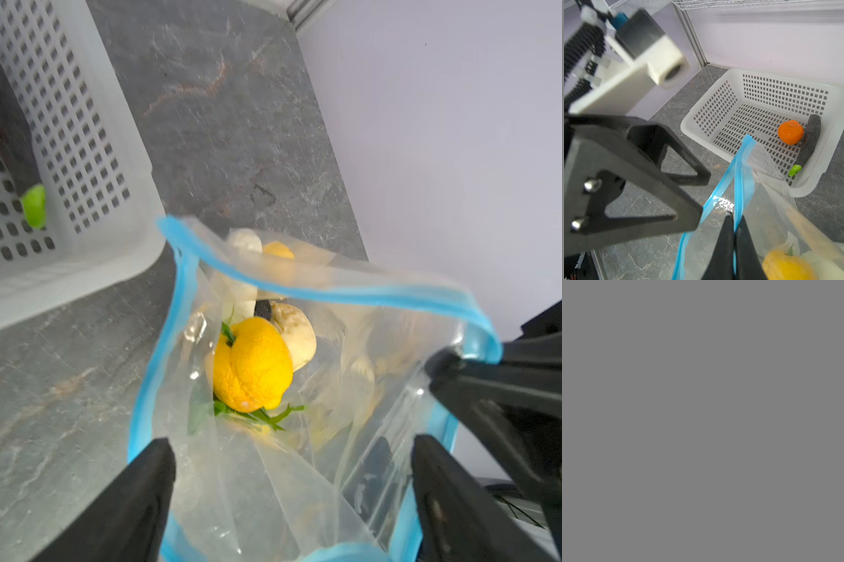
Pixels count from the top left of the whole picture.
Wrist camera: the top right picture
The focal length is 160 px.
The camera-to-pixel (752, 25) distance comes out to 19 in.
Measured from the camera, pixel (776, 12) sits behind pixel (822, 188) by 4 in.
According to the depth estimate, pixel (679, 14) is 27 in from the camera.
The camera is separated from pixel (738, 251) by 3 in.
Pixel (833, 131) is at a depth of 10 in.
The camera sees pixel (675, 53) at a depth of 5 in.
